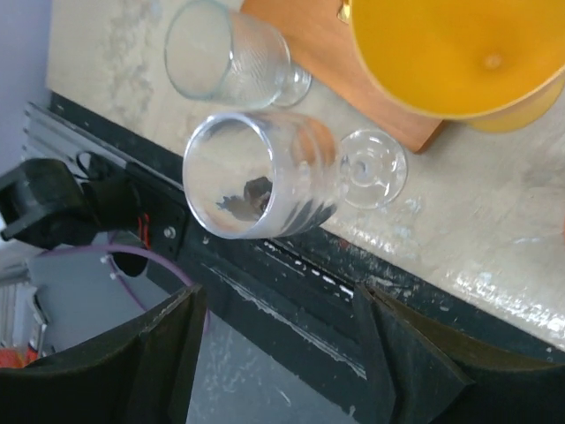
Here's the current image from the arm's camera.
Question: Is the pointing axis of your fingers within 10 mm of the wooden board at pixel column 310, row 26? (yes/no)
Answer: no

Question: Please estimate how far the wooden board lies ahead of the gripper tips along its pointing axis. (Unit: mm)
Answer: ~245 mm

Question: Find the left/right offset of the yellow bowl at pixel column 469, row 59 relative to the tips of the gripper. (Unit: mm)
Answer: right 107 mm

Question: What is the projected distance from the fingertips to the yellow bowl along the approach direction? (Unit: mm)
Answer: ~131 mm

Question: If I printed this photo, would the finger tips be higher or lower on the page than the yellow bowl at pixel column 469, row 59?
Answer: lower

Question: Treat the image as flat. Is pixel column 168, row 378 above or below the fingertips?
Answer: below

